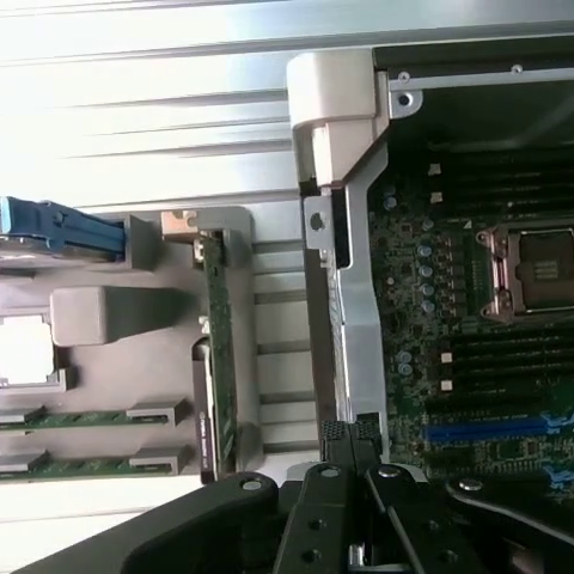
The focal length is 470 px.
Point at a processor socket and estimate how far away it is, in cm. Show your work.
Position in the image: (545, 262)
Edges: (541, 221), (548, 320)
Size in the image = √((548 - 541)² + (320 - 221)²) = 99 px
Physical size ≈ 7.5 cm
Distance from the camera = focal length · physical size / size in the image = 470 · 7.5 / 99 = 35.6 cm
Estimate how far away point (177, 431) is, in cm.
35.9
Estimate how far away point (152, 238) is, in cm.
35.8
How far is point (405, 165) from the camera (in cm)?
35.5
